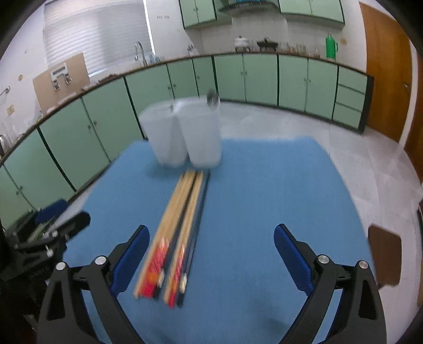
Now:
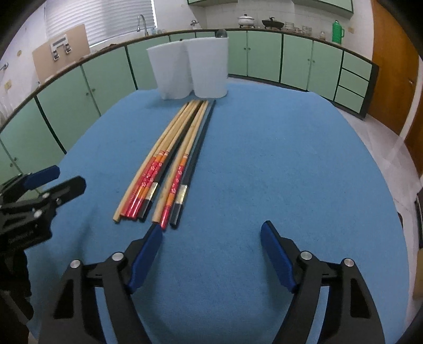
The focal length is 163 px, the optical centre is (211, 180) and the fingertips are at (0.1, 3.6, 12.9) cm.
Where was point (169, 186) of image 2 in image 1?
[173, 274]
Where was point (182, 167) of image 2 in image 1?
[182, 256]
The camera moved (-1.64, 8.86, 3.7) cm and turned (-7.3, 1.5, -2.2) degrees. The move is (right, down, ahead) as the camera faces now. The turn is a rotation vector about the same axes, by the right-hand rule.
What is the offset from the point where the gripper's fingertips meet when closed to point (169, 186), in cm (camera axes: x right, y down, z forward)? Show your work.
In image 1: (173, 274)
Lens distortion: too large to triangulate
Depth by eye ≈ 15.1 cm
Right of the camera = (x − centre x) × depth / focal length = (169 − 211) × 15.1 / 163 = -3.9 cm
Down from the camera = (y − centre y) × depth / focal length = (186 − 180) × 15.1 / 163 = 0.6 cm
Offset = (right, down, depth) − fingertips = (-3.9, 0.6, 15.1) − (0.1, 3.6, 12.9) = (-4.0, -3.0, 2.2) cm
If I closed now, would that point be between the fingertips? no
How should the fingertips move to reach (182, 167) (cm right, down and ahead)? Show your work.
In image 1: (182, 256)
Lens distortion: too large to triangulate
Depth by eye ≈ 16.7 cm
Right of the camera = (x − centre x) × depth / focal length = (182 − 211) × 16.7 / 163 = -3.0 cm
Down from the camera = (y − centre y) × depth / focal length = (167 − 180) × 16.7 / 163 = -1.3 cm
Offset = (right, down, depth) − fingertips = (-3.0, -1.3, 16.7) − (0.1, 3.6, 12.9) = (-3.1, -4.9, 3.8) cm
If I closed now, would that point be between the fingertips? no
